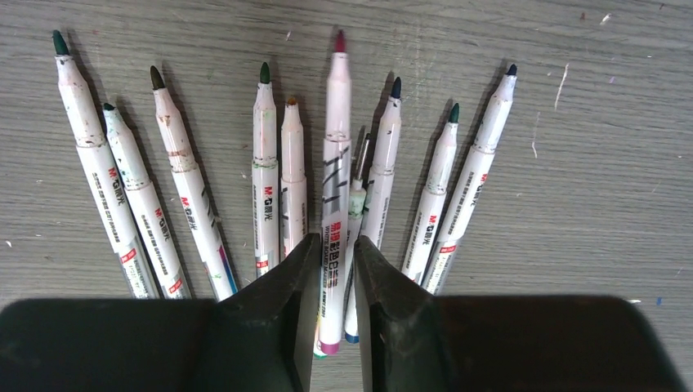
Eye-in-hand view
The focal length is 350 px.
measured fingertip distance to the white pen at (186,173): 6.4cm
